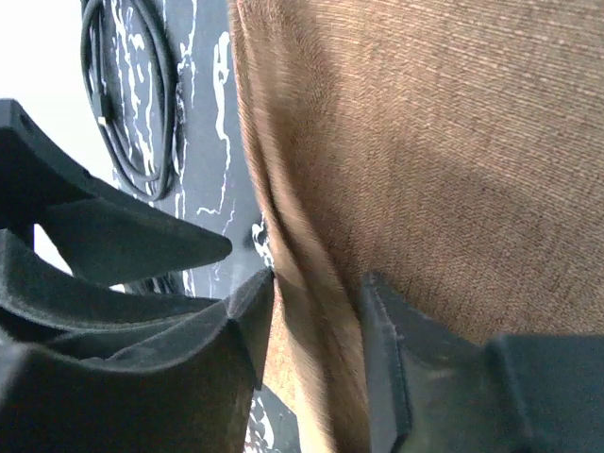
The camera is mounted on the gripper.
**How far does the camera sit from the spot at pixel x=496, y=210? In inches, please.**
4.2

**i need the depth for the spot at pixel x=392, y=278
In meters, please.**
0.137

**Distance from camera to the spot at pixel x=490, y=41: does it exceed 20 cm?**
no

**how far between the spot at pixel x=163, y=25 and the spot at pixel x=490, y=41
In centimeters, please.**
20.5

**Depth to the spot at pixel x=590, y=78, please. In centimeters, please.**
8.3

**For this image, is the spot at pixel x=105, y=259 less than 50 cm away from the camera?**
yes

